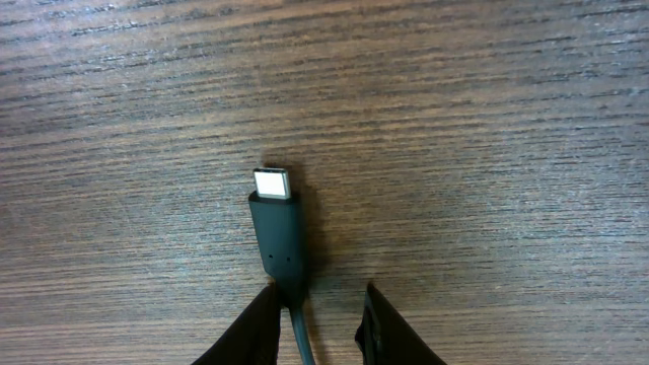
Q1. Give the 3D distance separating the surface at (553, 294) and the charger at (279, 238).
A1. 7.8 centimeters

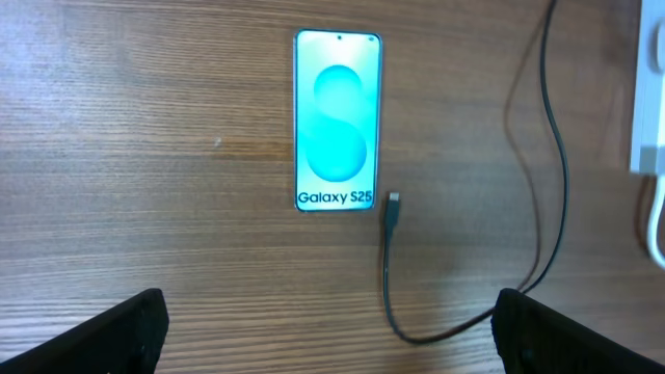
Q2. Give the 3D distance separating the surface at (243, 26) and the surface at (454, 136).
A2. 20.3 centimeters

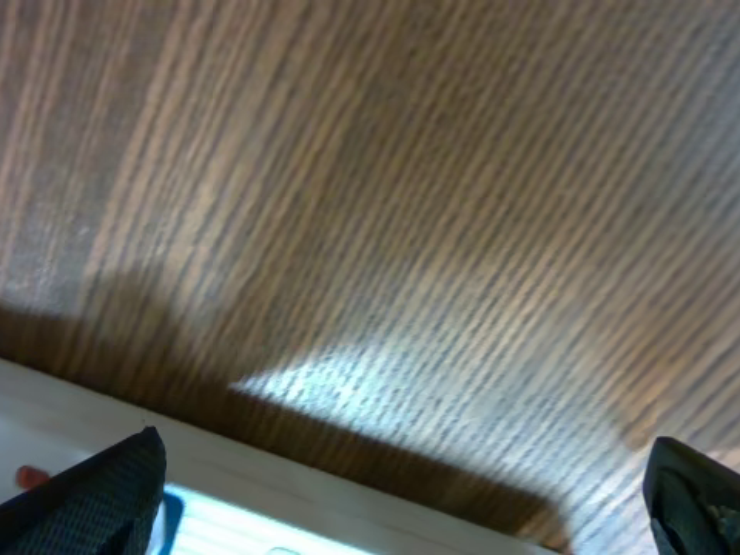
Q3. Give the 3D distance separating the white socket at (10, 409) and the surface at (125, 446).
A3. 4.0 centimeters

